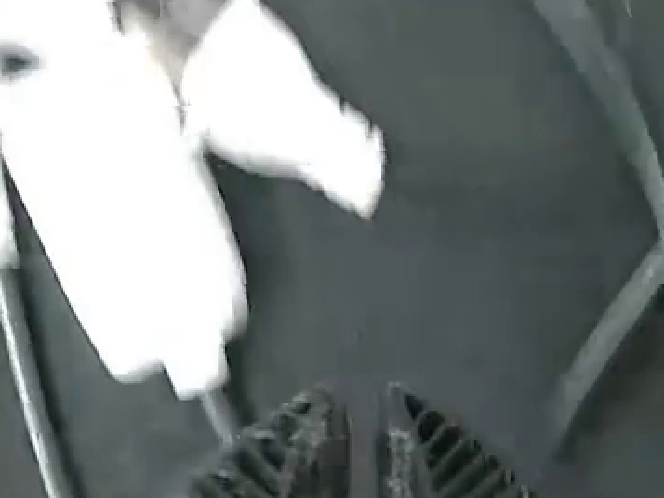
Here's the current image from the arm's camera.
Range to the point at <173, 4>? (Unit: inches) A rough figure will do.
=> 7 in or so.
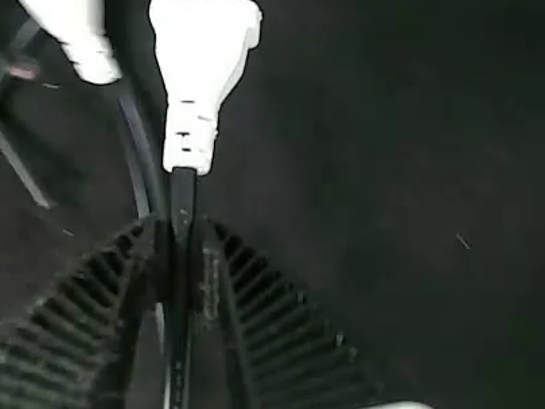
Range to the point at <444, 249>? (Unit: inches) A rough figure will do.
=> 9 in or so.
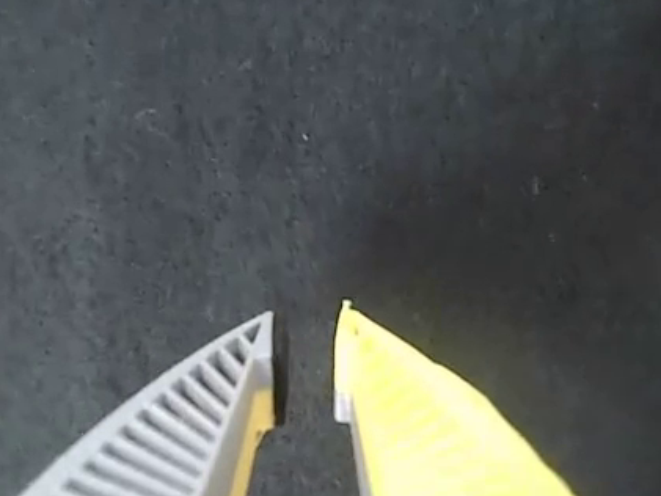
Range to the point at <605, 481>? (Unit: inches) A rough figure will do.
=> 6 in or so.
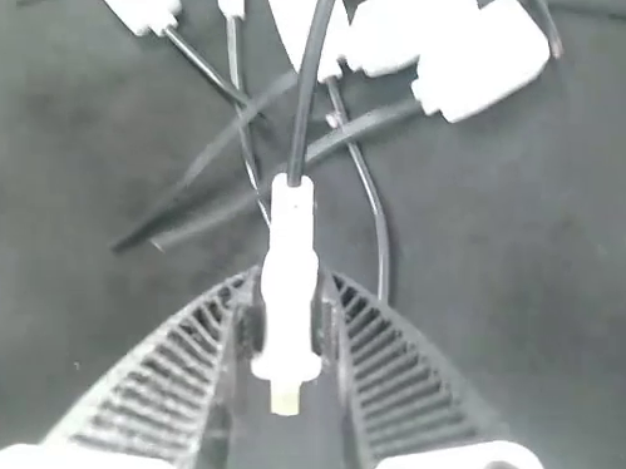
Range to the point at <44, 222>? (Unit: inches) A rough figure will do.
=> 10 in or so.
